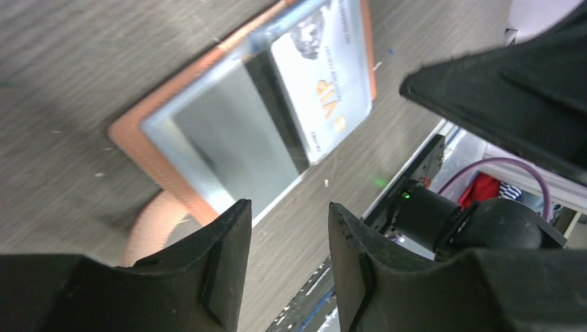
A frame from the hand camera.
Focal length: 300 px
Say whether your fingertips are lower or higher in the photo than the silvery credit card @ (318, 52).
lower

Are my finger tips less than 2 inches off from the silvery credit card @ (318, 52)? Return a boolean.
false

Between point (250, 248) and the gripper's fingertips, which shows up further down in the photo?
point (250, 248)

